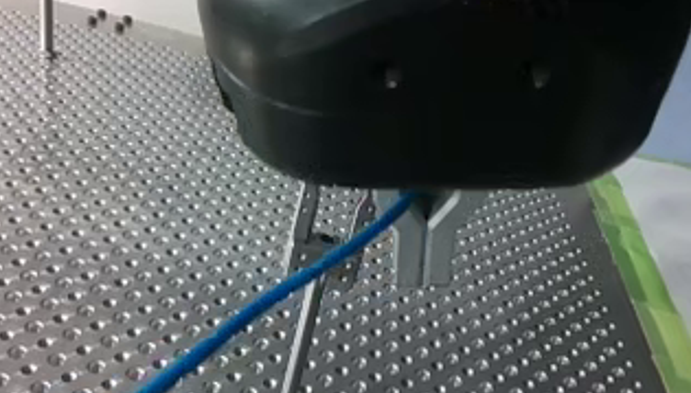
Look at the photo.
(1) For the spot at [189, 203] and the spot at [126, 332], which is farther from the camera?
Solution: The spot at [189, 203]
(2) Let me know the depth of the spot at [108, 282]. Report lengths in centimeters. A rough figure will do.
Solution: Roughly 41 centimetres
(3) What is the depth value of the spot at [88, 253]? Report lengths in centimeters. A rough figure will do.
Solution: Roughly 43 centimetres
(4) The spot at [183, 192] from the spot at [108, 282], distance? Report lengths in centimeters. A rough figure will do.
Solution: Roughly 12 centimetres
